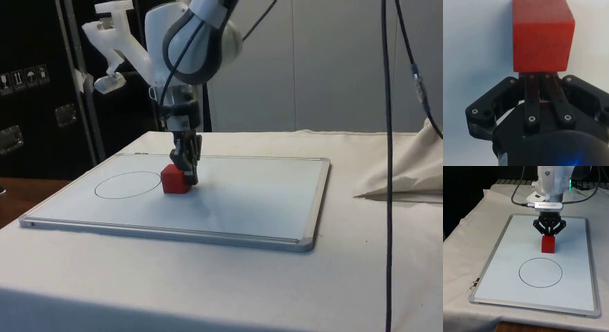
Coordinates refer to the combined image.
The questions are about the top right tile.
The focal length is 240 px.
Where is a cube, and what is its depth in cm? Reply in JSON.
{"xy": [542, 34], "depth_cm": 17.8}
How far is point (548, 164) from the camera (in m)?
0.106
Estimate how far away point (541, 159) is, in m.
0.109
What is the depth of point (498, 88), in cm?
18.2
